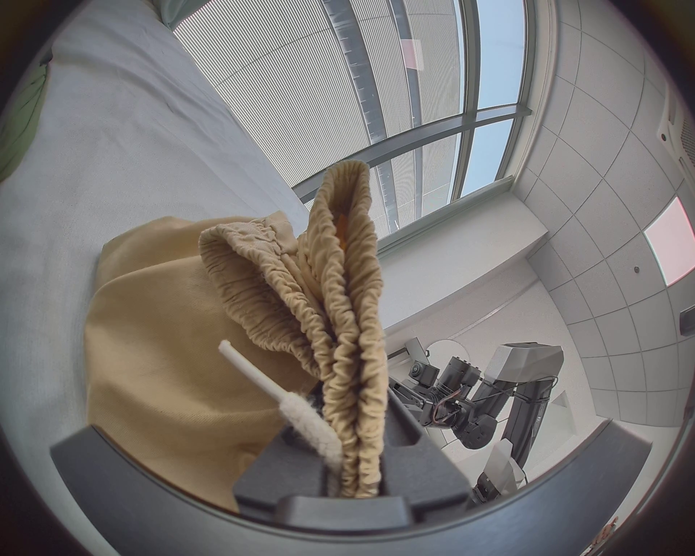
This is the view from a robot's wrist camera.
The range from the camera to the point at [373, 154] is 121cm.
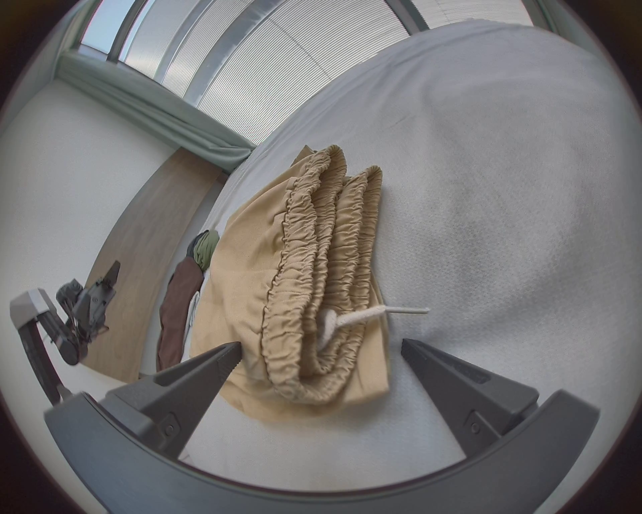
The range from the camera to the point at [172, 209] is 84cm.
